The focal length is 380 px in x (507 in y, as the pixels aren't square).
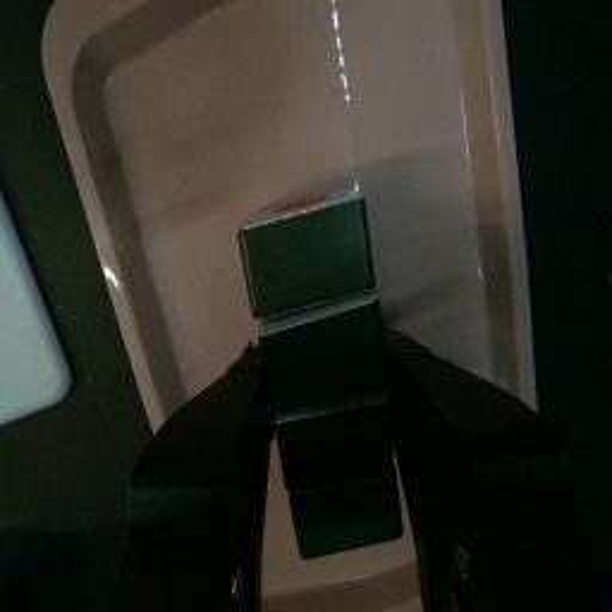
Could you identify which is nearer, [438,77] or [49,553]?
[438,77]

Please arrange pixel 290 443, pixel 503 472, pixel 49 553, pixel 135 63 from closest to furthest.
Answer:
pixel 503 472, pixel 290 443, pixel 135 63, pixel 49 553

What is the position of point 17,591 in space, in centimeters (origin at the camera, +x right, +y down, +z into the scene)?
(-14.6, 10.8, 18.7)

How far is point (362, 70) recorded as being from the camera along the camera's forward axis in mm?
137

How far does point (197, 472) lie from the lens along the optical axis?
2.83 inches

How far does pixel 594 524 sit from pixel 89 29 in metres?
0.269

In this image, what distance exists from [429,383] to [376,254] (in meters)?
0.062

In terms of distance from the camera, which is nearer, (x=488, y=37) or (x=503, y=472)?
(x=503, y=472)

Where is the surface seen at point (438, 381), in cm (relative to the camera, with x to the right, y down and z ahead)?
(3.4, 1.5, 9.7)

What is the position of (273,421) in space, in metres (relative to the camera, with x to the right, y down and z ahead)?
(-0.011, 0.026, 0.114)

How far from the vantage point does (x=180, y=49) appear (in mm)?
136

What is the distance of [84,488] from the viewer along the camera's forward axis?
7.00 inches

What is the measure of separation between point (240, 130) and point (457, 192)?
8.6 centimetres

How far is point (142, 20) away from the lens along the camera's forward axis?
0.130 m

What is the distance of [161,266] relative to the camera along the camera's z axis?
153 mm

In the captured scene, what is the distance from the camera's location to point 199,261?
0.498ft

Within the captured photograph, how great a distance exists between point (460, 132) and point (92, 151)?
0.140 m

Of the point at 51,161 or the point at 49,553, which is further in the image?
the point at 49,553

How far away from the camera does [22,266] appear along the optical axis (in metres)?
0.153

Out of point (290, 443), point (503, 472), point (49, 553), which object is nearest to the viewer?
point (503, 472)

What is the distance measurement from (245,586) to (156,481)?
33mm

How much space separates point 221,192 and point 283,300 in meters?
0.059

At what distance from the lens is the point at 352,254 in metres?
0.103
